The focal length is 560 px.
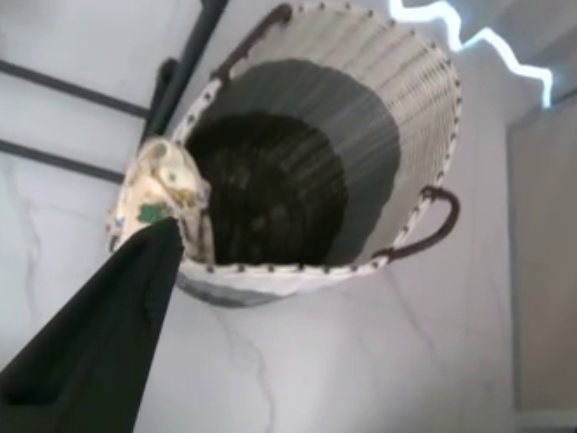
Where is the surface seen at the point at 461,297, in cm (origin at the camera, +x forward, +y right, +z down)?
(128.0, 40.7, 18.8)

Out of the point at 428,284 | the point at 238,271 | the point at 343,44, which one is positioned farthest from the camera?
the point at 428,284

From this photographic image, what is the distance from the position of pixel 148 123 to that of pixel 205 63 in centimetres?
19.4

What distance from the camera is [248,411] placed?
1017 mm

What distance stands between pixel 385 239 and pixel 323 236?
31.8cm

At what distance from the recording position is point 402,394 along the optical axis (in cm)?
115.1

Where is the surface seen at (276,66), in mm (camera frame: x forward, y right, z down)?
(888, -16, -230)

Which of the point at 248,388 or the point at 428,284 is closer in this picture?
the point at 248,388

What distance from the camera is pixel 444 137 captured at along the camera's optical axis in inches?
32.27

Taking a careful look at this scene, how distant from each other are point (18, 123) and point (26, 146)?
0.04 meters

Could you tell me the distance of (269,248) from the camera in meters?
1.11

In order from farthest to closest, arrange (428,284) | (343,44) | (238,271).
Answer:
1. (428,284)
2. (343,44)
3. (238,271)

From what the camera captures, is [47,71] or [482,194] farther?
[482,194]

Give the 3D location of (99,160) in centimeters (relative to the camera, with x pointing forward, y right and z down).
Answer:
(105.1, -33.2, -9.9)

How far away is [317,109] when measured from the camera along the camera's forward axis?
102.0 centimetres

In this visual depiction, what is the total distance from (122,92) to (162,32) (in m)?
0.16

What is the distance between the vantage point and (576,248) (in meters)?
1.25

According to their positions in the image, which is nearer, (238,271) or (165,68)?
(238,271)

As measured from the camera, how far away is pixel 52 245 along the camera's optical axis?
0.98 m

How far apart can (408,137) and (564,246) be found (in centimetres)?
60.6

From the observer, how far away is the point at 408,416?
114.3 cm

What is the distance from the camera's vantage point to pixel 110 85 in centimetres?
109.9

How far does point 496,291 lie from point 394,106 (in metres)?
0.62
